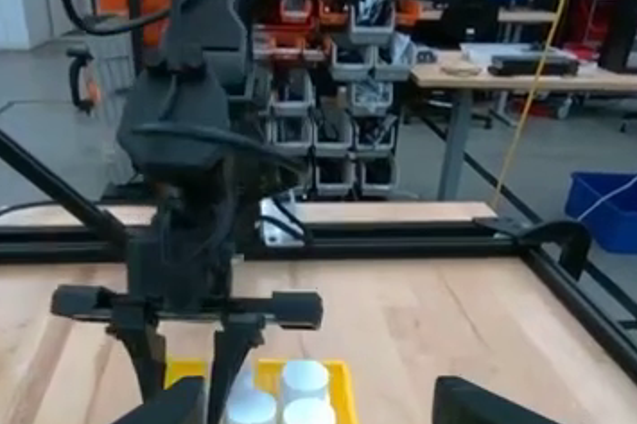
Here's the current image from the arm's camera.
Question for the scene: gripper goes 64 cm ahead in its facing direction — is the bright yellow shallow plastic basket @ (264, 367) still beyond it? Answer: no
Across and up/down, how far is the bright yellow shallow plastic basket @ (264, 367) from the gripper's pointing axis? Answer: left by 0.9 cm, down by 16.3 cm
